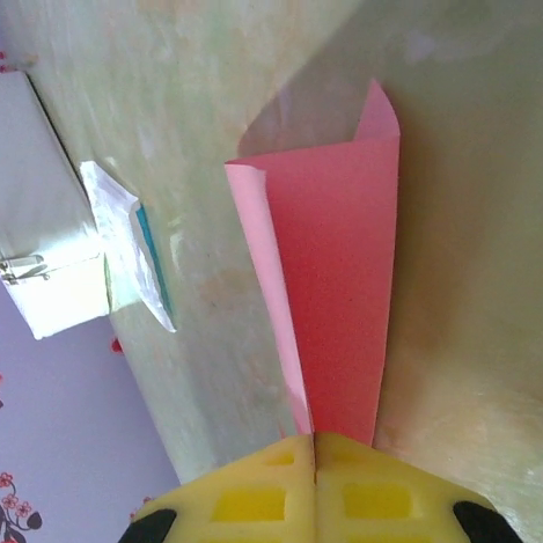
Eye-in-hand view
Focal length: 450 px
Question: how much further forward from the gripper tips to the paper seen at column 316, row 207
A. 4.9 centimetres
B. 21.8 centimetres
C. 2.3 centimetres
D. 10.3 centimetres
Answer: C

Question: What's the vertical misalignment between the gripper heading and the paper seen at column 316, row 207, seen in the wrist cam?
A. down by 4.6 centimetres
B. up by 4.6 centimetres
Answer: B

